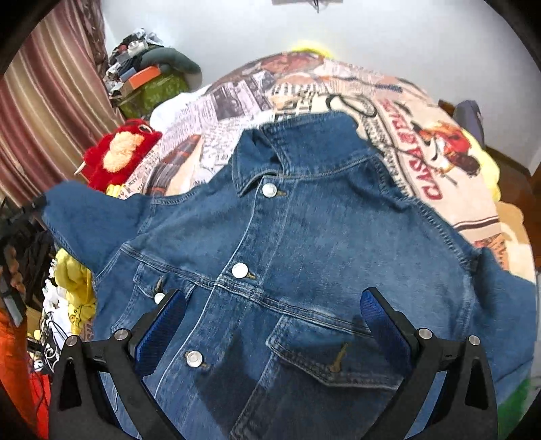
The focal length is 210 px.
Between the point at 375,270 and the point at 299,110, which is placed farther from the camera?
the point at 299,110

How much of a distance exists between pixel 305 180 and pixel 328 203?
1.48 inches

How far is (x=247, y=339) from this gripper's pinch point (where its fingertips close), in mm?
82

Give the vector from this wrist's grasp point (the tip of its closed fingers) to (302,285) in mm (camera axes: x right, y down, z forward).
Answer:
(27, 18, 63)

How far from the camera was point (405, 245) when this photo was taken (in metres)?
0.189

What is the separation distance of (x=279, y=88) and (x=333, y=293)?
500mm

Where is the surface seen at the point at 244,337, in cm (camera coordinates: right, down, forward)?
(-2.5, 10.1, 17.2)

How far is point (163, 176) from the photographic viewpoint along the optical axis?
14.92 inches

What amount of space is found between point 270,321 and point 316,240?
9.3 centimetres

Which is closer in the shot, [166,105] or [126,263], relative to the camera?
[126,263]

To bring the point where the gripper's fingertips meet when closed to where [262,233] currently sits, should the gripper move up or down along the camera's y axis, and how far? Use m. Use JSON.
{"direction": "up", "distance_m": 0.031}

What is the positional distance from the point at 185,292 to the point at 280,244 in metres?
0.120

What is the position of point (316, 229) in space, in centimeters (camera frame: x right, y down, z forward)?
(4.7, 0.1, 21.5)

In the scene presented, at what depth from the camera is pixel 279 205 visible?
235 millimetres

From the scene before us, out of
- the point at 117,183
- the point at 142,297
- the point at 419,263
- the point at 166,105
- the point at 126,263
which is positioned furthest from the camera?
the point at 166,105

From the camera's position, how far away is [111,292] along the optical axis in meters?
0.262

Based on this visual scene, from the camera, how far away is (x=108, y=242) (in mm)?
288

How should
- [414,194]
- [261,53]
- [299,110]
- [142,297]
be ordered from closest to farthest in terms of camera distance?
1. [414,194]
2. [142,297]
3. [299,110]
4. [261,53]

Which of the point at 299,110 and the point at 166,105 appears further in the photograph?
the point at 166,105

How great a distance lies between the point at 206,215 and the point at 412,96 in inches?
22.49

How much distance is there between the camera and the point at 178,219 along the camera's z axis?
0.959ft

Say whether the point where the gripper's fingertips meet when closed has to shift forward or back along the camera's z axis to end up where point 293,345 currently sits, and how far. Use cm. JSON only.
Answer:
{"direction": "forward", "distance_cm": 3.0}

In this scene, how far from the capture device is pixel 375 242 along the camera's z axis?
0.197 metres

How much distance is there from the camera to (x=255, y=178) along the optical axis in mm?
252

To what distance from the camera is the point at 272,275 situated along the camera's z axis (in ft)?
0.669

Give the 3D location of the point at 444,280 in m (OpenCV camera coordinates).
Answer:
(0.183, 0.055, 0.159)

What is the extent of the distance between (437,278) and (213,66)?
1769 mm
